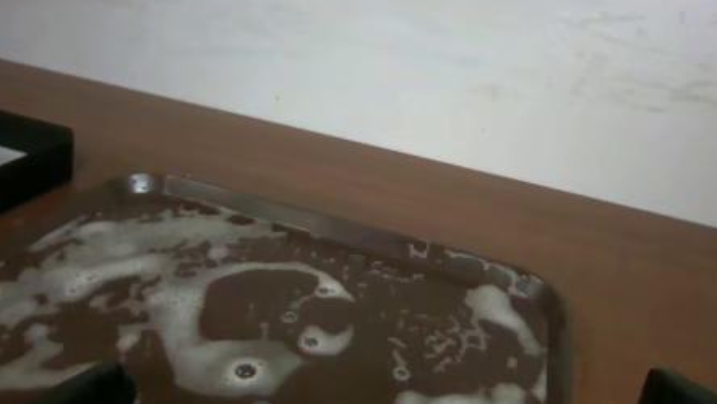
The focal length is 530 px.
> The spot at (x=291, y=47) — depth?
645 millimeters
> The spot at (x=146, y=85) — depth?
745 millimeters
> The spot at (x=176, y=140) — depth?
617 millimeters
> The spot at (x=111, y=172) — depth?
534 millimeters
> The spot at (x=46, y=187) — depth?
485 millimeters
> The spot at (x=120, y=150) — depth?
581 millimeters
